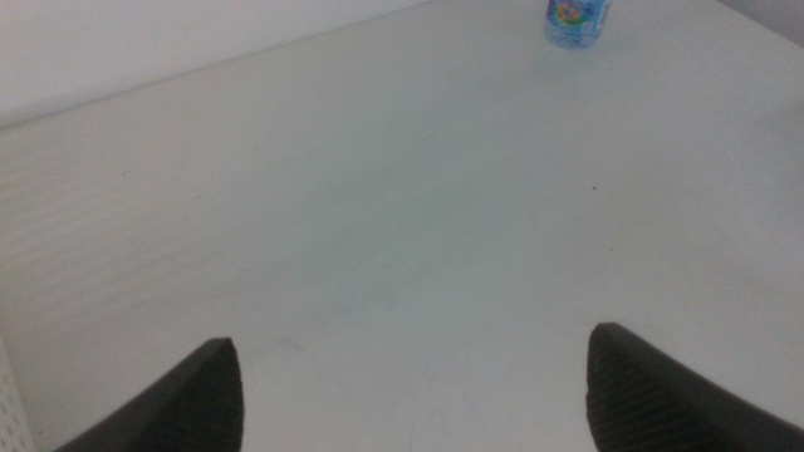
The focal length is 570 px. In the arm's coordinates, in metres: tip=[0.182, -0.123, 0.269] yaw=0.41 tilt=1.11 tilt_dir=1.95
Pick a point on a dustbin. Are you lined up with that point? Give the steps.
Dustbin: pixel (8, 408)
Spot straight below the gripper: below the image
Offset right in the image ≈ -0.246 m
Offset up in the image ≈ 0.107 m
Image right, in the arm's axes = (cos(yaw), sin(yaw)) = (cos(0.41), sin(0.41)) = (0.917, 0.399)
Image up, in the arm's axes = (-sin(yaw), cos(yaw)) = (-0.399, 0.917)
Move = offset right * image right + offset up * image up = -0.246 * (0.917, 0.399) + 0.107 * (-0.399, 0.917) = (-0.268, 0.000) m
Target = tip + move = (0.182, -0.123) + (-0.268, 0.000) = (-0.086, -0.123) m
Length of the move = sqrt((-0.268)^2 + 0.000^2) = 0.268 m
Lined up (within 0.02 m)? 0.268 >= 0.02, so no
